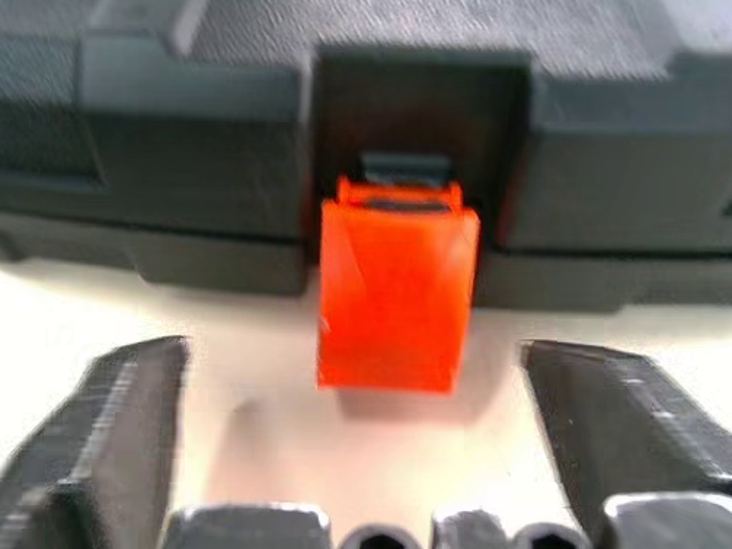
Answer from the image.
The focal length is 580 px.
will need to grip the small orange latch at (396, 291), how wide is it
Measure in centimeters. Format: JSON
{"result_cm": 2.6}
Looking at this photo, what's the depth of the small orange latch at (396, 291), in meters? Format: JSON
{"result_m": 0.097}
